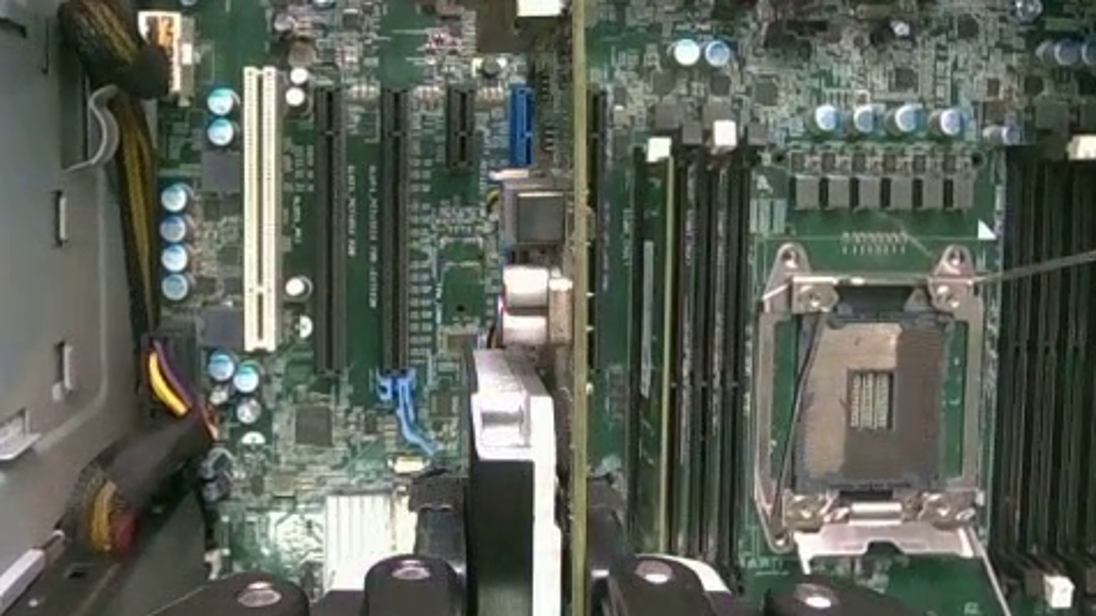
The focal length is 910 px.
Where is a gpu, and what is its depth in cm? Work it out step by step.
Location: (513, 494)
Edge pixels: (469, 547), (559, 547)
Size in pixels = 559 - 469 = 90 px
Real size ≈ 1.2 cm
Distance from the camera = focal length × real size / size in pixels = 910 × 1.2 / 90 = 12.1 cm
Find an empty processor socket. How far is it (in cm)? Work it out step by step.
Location: (873, 391)
Edge pixels: (868, 273), (868, 545)
Size in pixels = 545 - 273 = 272 px
Real size ≈ 8.8 cm
Distance from the camera = focal length × real size / size in pixels = 910 × 8.8 / 272 = 29.4 cm
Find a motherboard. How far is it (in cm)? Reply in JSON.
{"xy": [414, 38], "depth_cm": 28.6}
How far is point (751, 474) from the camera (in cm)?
29.8
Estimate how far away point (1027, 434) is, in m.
0.300
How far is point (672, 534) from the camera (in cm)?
29.4
